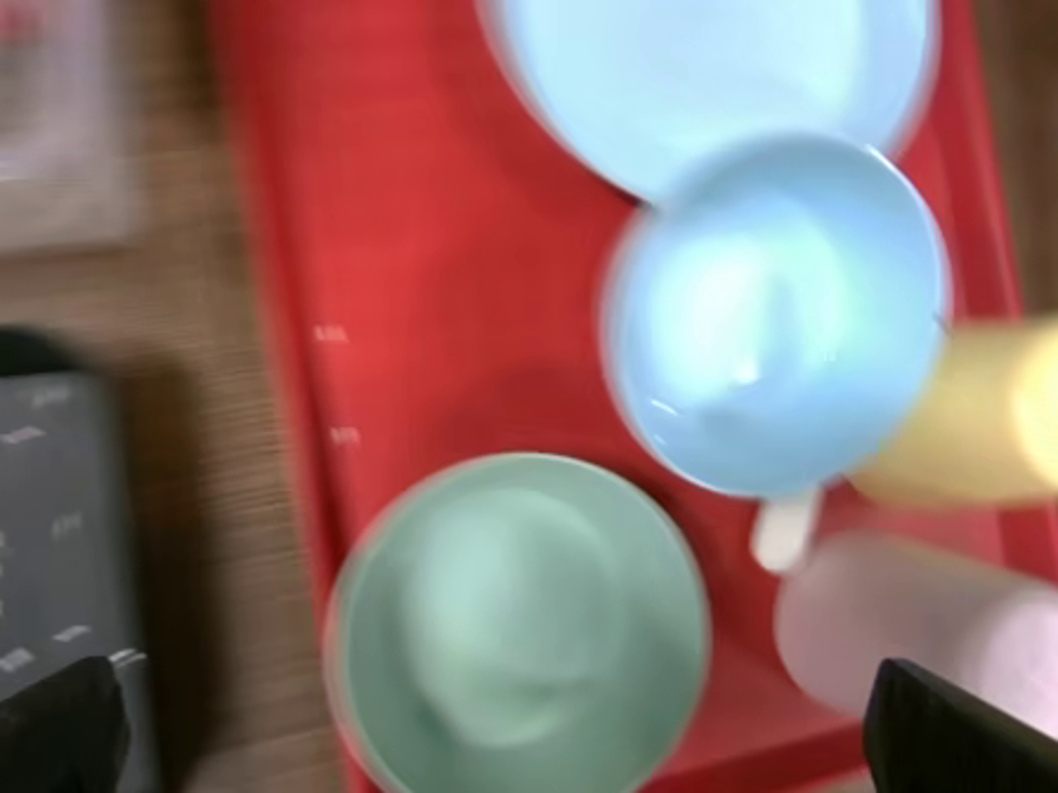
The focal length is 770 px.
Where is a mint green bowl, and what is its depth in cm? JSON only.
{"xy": [518, 638], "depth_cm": 28.4}
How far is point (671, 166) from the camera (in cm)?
29.9
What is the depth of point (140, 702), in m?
0.261
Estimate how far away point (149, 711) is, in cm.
26.2
